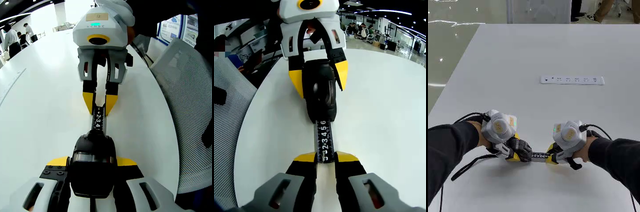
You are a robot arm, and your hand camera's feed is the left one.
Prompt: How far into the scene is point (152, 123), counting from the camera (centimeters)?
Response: Looks like 19.0 centimeters.

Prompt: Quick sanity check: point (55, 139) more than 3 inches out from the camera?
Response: yep

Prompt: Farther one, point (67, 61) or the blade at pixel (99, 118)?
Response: Looks like point (67, 61).

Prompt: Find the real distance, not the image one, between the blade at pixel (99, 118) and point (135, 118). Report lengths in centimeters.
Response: I get 7.8 centimeters.

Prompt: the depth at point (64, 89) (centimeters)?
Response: 23.3 centimeters from the camera.

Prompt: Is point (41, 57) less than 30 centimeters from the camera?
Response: nope

